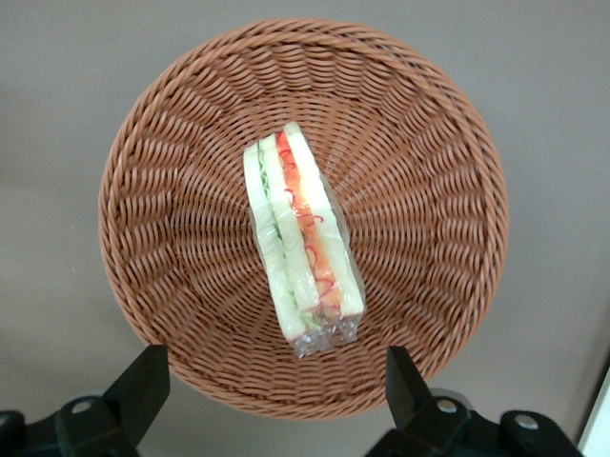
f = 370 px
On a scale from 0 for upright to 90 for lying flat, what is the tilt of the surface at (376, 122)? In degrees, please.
81
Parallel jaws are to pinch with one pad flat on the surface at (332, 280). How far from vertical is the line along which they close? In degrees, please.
37
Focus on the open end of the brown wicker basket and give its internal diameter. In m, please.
0.272
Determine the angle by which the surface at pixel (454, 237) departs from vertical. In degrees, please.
28
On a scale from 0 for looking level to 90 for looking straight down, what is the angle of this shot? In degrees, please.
79
